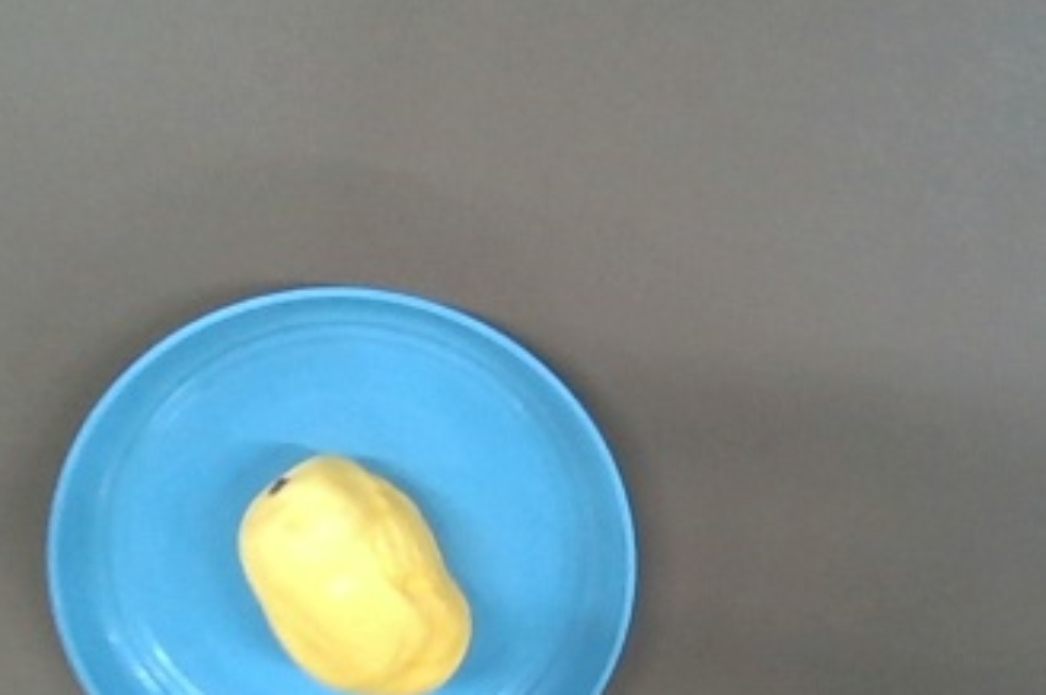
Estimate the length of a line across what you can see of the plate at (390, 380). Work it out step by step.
Physical span ≈ 19.8 cm
Opposite edges: (49, 559), (636, 559)
Apparent span = 636 - 49 = 587 px
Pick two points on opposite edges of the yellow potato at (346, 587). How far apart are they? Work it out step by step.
Physical span ≈ 5.9 cm
Opposite edges: (271, 627), (435, 541)
Apparent span = sqrt((435 - 271)^2 + (627 - 541)^2) = 185 px
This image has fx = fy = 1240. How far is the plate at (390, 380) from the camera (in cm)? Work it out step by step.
Distance from the camera = focal length * physical span / apparent span = 1240 * 19.8 / 587 = 41.8 cm
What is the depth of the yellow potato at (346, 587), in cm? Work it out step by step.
Distance from the camera = focal length * physical span / apparent span = 1240 * 5.9 / 185 = 39.5 cm
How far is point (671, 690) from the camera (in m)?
0.458
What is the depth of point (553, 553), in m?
0.429
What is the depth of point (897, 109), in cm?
39.9
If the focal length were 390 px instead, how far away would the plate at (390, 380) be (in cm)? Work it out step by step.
Distance from the camera = focal length * physical span / apparent span = 390 * 19.8 / 587 = 13.2 cm
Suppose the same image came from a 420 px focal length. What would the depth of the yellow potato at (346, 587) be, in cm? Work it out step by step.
Distance from the camera = focal length * physical span / apparent span = 420 * 5.9 / 185 = 13.4 cm
